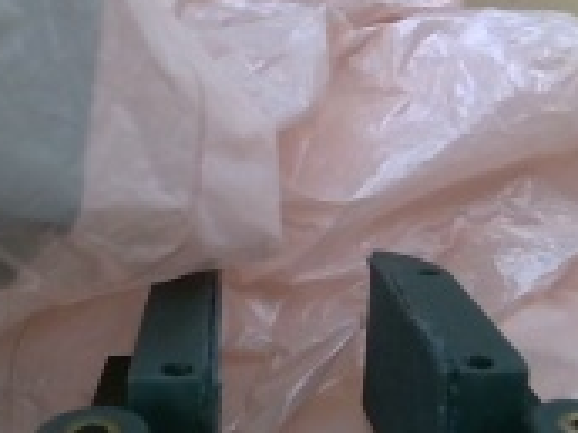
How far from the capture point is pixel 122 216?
86 millimetres

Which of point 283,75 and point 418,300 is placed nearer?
point 418,300

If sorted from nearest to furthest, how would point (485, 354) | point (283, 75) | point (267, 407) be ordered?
point (485, 354) < point (267, 407) < point (283, 75)

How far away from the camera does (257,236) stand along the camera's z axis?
0.098 m

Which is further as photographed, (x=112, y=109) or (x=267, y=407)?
(x=267, y=407)

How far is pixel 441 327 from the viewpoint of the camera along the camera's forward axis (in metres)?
0.083

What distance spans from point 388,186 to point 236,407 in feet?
0.138

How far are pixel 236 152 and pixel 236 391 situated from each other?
1.40 inches

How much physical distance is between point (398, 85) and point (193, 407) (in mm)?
82

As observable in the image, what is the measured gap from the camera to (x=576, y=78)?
13.6cm

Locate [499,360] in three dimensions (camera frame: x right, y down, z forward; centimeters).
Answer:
(2.2, 1.5, 7.6)

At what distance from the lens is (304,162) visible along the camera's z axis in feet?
0.401

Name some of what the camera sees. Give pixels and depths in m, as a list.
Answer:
- bag (394,85): 0.137 m

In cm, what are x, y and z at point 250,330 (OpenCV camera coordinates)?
(-0.6, 1.8, 11.3)

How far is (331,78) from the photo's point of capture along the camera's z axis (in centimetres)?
13.6

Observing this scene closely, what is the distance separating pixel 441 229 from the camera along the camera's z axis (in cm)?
12.8

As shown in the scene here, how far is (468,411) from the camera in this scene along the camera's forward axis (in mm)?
74
